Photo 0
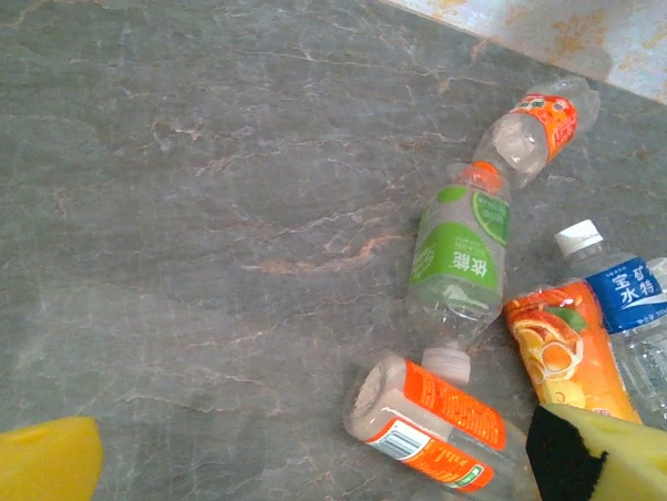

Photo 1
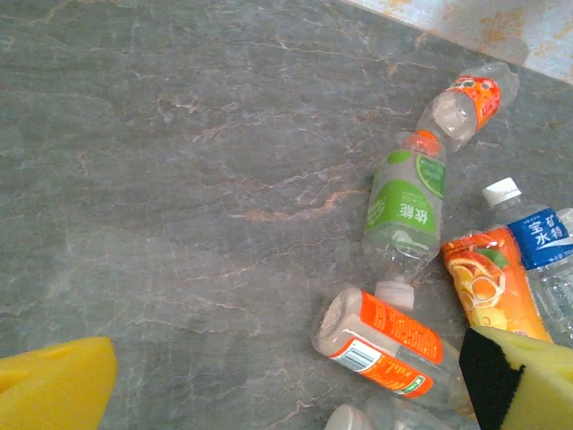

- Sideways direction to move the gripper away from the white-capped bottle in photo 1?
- left
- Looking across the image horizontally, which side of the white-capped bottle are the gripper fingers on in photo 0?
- left
